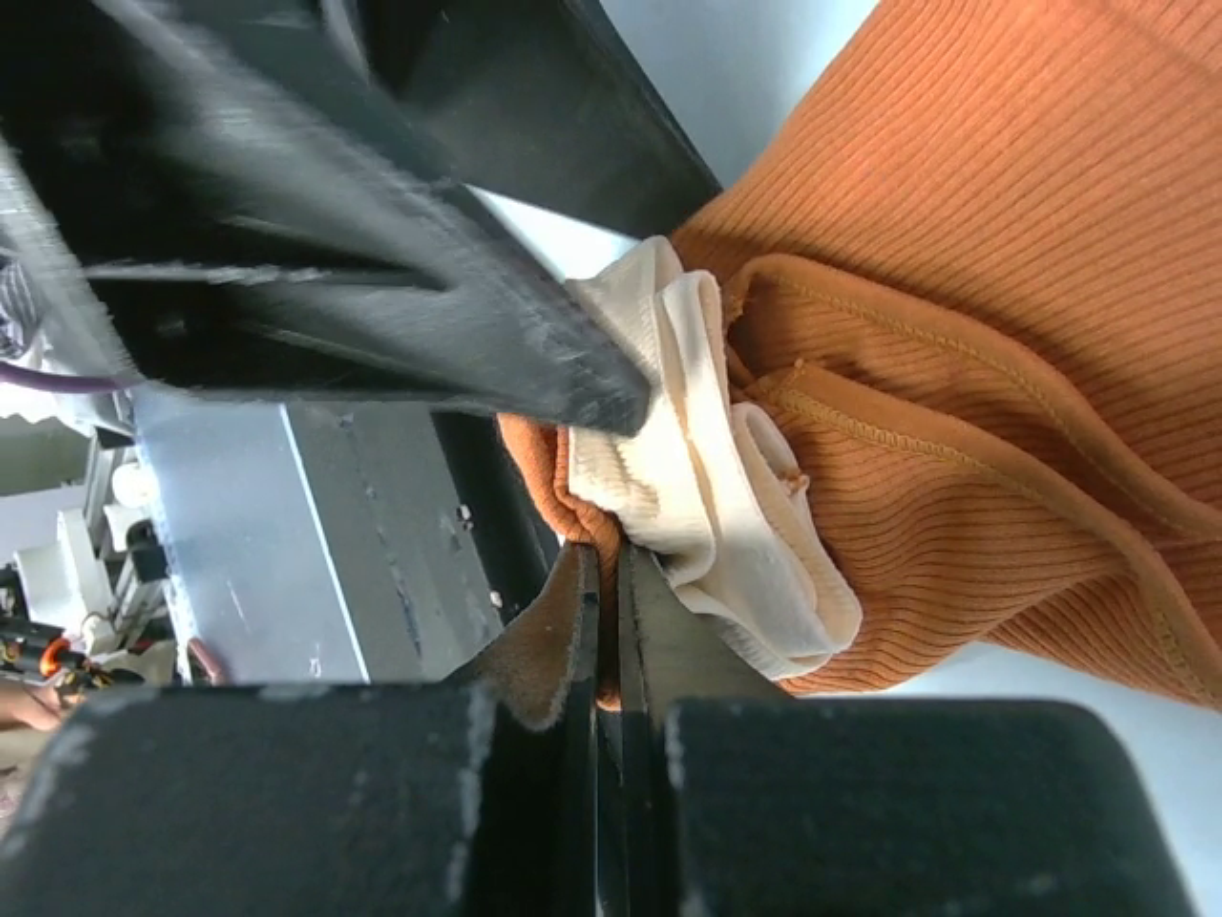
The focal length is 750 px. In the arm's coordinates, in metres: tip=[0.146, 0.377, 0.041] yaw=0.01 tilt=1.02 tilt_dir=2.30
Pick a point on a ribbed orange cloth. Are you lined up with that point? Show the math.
Ribbed orange cloth: at (990, 392)
Going straight down, the gripper lands at: (711, 520)
Offset right in the image ≈ 0.060 m
Offset up in the image ≈ 0.034 m
Image right, in the arm's axes = (cos(yaw), sin(yaw)) = (cos(0.01), sin(0.01)) = (1.000, 0.010)
Image up, in the arm's axes = (-sin(yaw), cos(yaw)) = (-0.010, 1.000)
Move = offset right × image right + offset up × image up = 0.060 × (1.000, 0.010) + 0.034 × (-0.010, 1.000) = (0.060, 0.035) m
New position = tip + move = (0.146, 0.377) + (0.060, 0.035) = (0.206, 0.412) m
Length of the move = √(0.060² + 0.035²) = 0.069 m
Lined up (within 0.02 m)? 0.069 ≥ 0.02, so no
